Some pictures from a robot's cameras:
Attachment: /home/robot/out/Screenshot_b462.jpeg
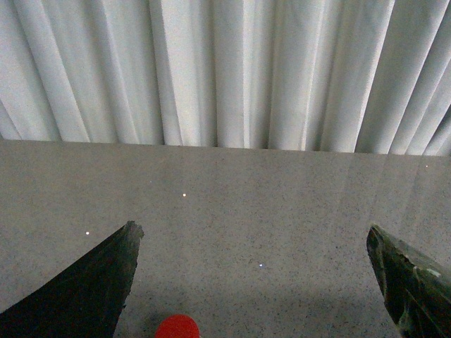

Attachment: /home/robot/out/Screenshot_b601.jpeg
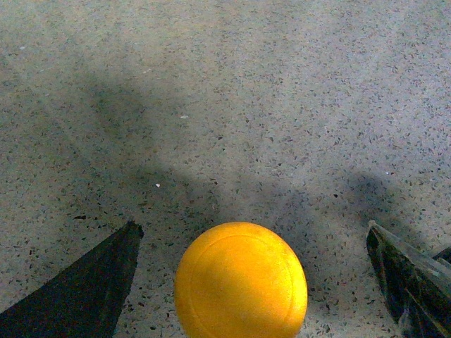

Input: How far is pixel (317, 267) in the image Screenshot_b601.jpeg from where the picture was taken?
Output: 0.146 m
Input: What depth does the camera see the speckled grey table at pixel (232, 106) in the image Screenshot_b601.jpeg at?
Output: 0.202 m
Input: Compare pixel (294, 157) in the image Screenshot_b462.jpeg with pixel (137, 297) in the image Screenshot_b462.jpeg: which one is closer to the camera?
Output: pixel (137, 297) in the image Screenshot_b462.jpeg
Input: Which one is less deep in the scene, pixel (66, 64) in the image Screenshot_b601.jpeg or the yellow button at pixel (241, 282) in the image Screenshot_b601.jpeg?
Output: the yellow button at pixel (241, 282) in the image Screenshot_b601.jpeg
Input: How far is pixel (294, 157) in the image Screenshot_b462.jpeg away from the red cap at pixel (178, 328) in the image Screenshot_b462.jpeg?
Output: 0.506 m
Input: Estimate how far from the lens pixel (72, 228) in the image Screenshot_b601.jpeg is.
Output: 0.156 m
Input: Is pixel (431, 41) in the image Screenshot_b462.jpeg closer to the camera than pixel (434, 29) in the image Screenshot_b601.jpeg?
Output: no
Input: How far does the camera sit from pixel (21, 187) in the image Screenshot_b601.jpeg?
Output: 0.167 m
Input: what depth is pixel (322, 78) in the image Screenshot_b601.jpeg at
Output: 0.220 m
